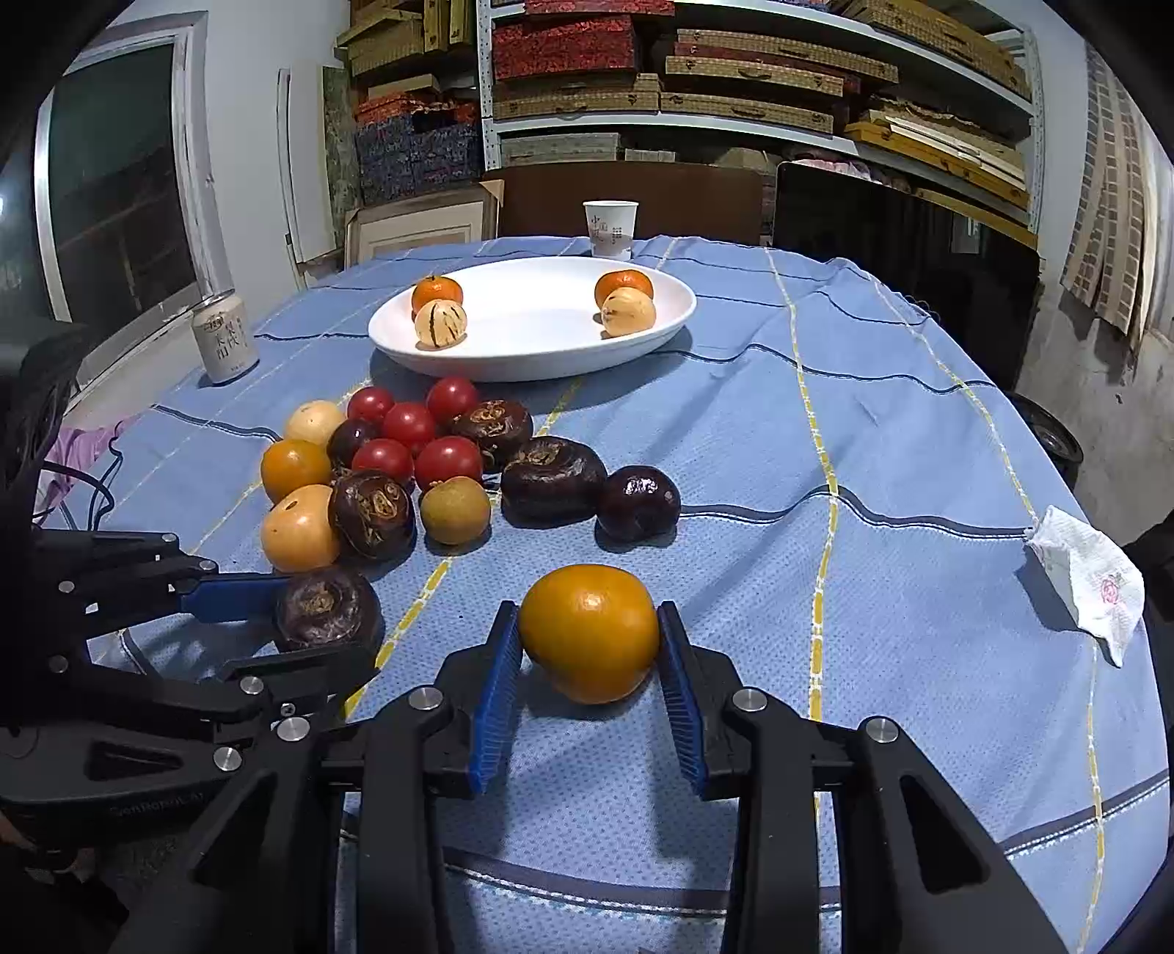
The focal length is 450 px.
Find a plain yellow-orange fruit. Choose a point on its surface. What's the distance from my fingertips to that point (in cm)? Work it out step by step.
Where the fingertips would meet: at (593, 625), depth ≈ 12.9 cm
Plain yellow-orange fruit: at (588, 627), depth ≈ 10.4 cm
Ahead = object depth - fingertip depth = 10.4 - 12.9 = -2.5 cm
Right of the fingertips ≈ -0.1 cm
Down from the fingertips ≈ -0.6 cm
Distance = √(ahead² + right² + down²) = √((-2.5)² + (-0.1)² + (-0.6)²) = 2.6 cm
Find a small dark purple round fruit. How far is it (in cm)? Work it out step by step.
Pixel: (637, 501)
Edges: (598, 503), (680, 503)
Apparent size = 680 - 598 = 82 px
Real size ≈ 3.2 cm
Distance = focal length × real size / apparent size = 450 × 3.2 / 82 = 17.6 cm
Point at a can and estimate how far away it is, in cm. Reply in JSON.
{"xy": [221, 332], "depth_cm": 31.8}
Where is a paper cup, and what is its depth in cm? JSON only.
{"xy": [609, 216], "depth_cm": 50.4}
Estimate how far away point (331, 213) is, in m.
1.270
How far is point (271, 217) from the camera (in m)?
1.033
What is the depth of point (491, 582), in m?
0.170
